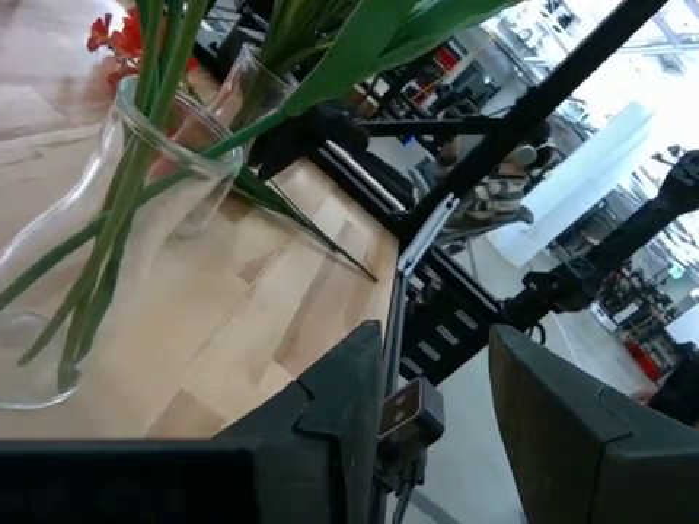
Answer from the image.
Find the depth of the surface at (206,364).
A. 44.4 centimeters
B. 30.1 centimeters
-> B.
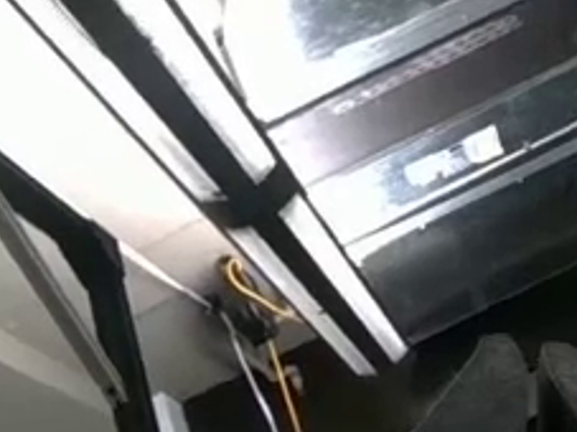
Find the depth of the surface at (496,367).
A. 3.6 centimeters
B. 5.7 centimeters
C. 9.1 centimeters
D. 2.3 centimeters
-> C.
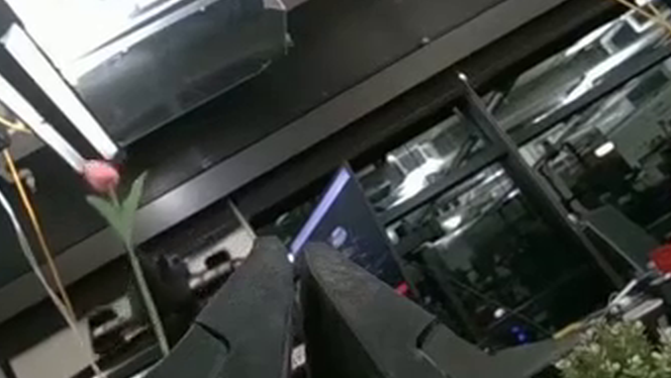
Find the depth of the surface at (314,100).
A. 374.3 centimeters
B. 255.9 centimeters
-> A.
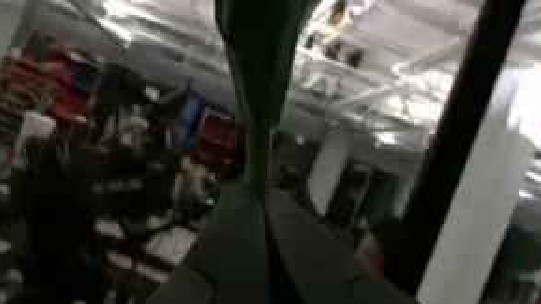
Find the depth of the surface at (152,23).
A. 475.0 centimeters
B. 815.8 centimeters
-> A.
